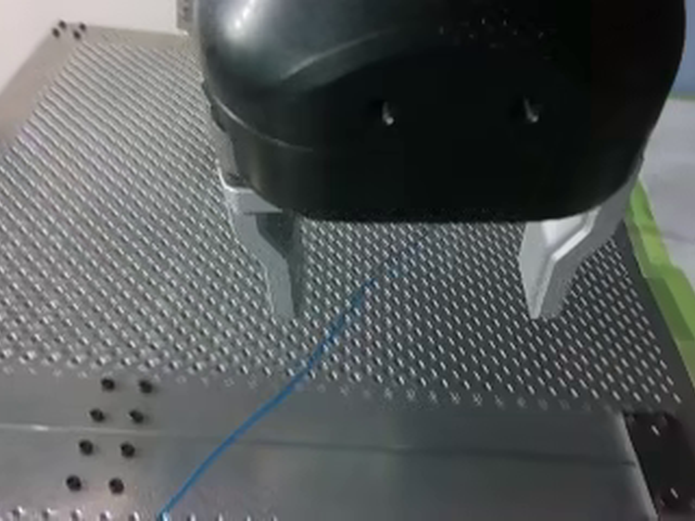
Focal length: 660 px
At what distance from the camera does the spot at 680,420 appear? about 58.4 centimetres
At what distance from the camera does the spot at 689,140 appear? about 98.1 centimetres
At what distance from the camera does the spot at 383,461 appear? about 52.4 centimetres
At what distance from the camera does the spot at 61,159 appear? about 77.5 centimetres
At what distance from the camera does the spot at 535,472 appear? about 53.1 centimetres
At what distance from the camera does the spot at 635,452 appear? about 55.1 centimetres
